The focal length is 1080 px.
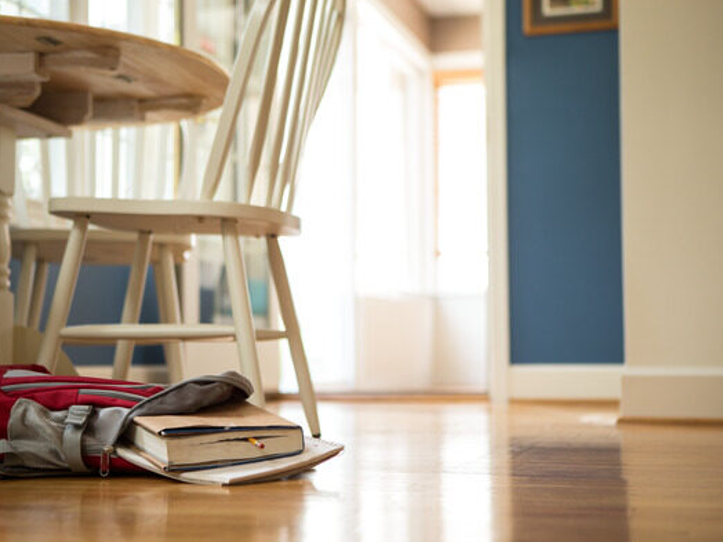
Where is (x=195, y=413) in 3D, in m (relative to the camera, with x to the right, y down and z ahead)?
(-0.24, 0.21, 1.57)

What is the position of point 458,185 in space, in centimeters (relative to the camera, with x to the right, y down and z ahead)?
(66, -58, 734)

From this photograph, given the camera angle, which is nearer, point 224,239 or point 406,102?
point 224,239

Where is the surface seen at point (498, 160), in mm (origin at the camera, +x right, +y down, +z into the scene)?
(527, -424, 4175)

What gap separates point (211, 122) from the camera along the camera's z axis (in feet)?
13.6

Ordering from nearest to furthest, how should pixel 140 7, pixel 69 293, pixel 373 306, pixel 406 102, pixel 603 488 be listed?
pixel 603 488 → pixel 69 293 → pixel 140 7 → pixel 373 306 → pixel 406 102

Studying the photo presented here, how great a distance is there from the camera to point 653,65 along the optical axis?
114 inches

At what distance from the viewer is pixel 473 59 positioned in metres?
7.33

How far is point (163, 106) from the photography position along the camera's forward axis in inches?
95.2

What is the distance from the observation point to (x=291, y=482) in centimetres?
150

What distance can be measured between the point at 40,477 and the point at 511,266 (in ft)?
9.15

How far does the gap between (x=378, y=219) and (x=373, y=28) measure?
1093 millimetres

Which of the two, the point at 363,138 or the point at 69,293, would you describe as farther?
the point at 363,138

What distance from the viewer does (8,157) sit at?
2.16 m

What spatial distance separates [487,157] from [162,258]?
1.84m

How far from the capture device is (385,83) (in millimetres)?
6522

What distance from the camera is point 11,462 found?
5.12 feet

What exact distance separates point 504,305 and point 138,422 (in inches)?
109

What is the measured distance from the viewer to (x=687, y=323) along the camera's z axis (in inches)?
111

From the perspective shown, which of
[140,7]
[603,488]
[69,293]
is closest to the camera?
[603,488]

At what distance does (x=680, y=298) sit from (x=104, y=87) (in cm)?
154

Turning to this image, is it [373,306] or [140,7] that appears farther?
[373,306]

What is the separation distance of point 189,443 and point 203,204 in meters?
0.54
